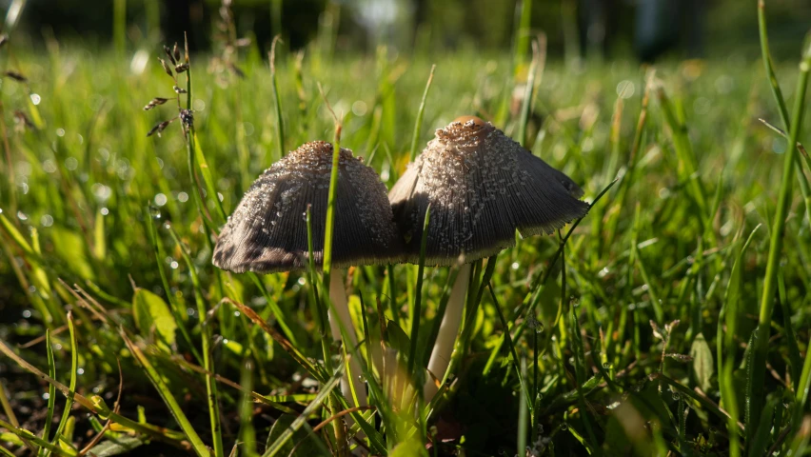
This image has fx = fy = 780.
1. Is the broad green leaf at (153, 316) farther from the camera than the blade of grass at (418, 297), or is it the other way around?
The broad green leaf
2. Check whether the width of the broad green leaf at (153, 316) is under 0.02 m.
Yes
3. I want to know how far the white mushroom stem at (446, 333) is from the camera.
Approximately 17.5 cm
